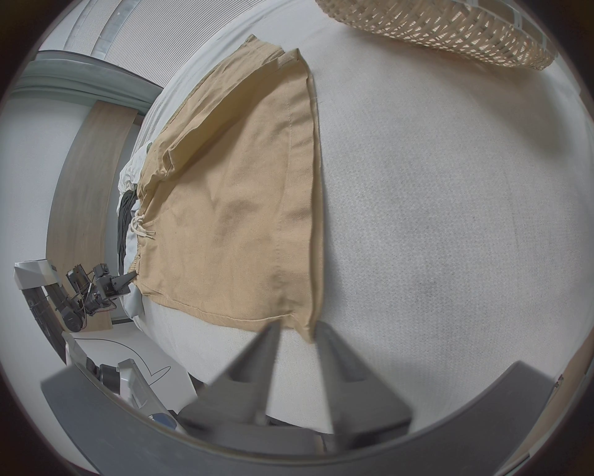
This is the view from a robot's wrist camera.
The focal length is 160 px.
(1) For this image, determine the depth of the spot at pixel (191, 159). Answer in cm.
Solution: 18.4 centimetres
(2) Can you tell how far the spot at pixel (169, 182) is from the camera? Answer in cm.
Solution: 22.6 centimetres
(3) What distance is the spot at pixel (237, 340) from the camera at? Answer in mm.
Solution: 137 millimetres
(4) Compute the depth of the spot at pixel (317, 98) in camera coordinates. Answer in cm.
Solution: 10.4 centimetres
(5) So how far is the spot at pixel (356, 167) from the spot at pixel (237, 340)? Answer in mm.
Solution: 179 millimetres
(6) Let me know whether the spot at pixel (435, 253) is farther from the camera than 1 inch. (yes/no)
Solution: yes
